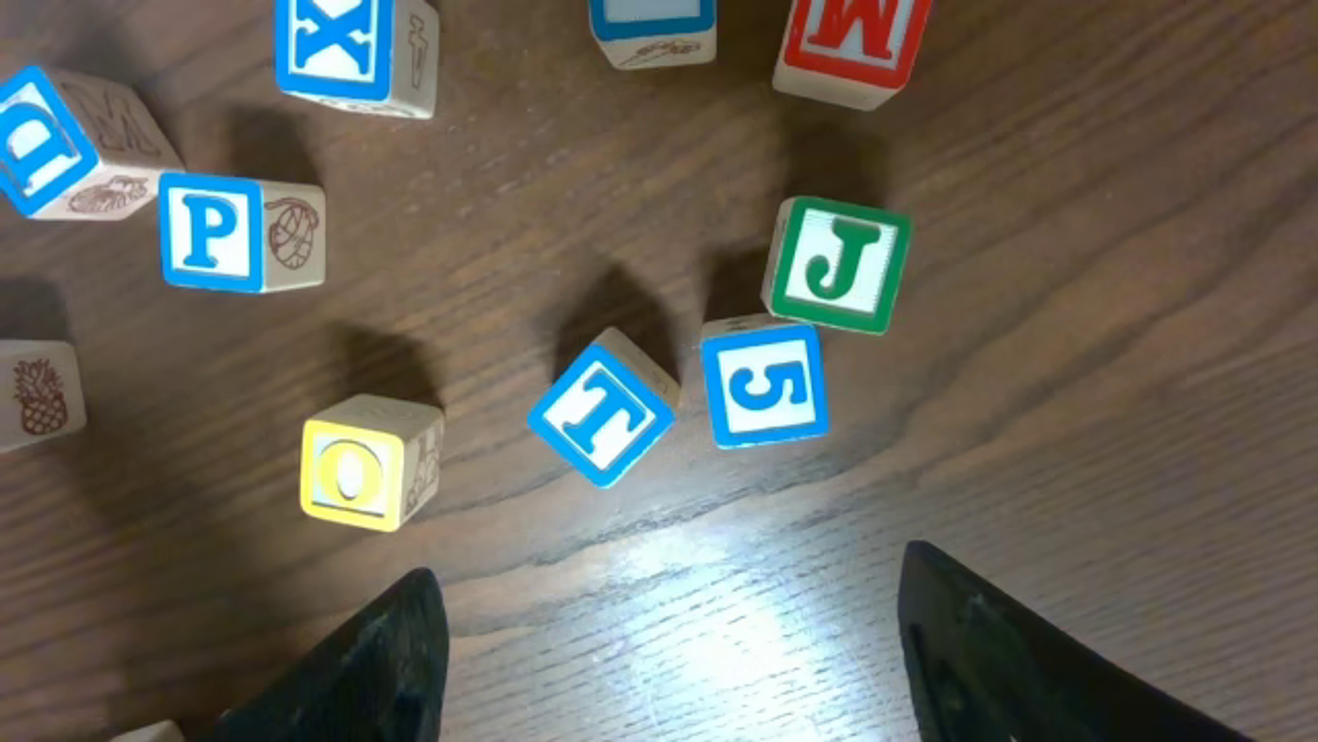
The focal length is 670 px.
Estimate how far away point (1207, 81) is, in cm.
17.7
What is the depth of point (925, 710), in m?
0.09
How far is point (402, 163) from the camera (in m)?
0.20
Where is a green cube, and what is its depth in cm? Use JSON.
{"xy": [839, 240], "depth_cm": 16.4}
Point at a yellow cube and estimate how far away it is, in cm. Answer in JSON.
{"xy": [373, 440], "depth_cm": 18.7}
